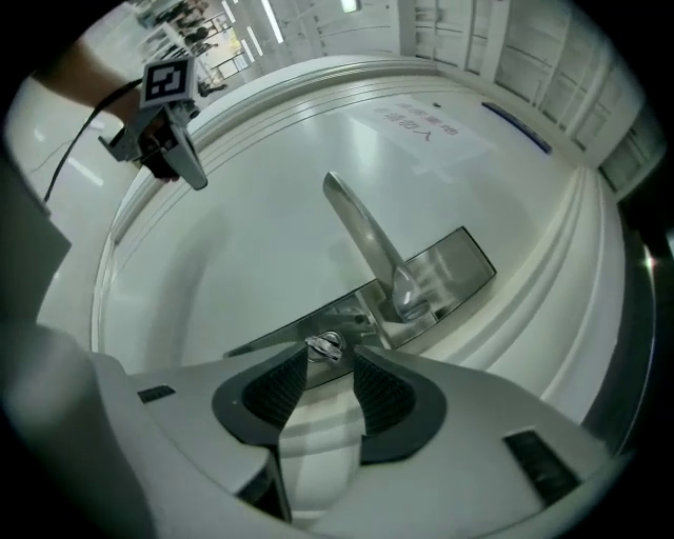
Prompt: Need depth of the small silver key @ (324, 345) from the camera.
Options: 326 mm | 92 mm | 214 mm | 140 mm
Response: 140 mm

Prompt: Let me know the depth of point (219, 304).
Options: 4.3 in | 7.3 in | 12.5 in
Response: 7.3 in

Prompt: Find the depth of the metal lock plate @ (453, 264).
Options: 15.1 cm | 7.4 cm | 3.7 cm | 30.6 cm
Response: 15.1 cm

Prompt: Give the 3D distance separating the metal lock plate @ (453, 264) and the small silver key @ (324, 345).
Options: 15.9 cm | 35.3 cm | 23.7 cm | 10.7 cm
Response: 15.9 cm

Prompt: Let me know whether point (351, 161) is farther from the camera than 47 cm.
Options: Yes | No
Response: No

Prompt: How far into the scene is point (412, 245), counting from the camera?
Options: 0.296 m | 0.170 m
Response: 0.170 m

